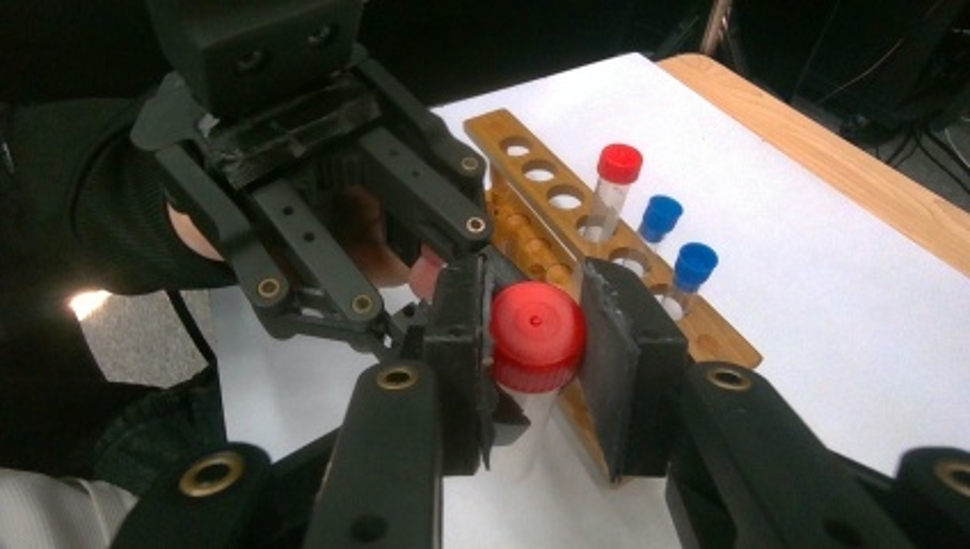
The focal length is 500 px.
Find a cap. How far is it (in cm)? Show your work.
Pixel: (536, 325)
Edges: (537, 282), (537, 392)
Size in the image = 392 − 282 = 110 px
Actual size ≈ 2.0 cm
Depth = focal length × actual size / size in the image = 500 × 2.0 / 110 = 9.1 cm
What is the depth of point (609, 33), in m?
1.402
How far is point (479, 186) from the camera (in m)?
0.154
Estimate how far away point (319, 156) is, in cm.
14.4
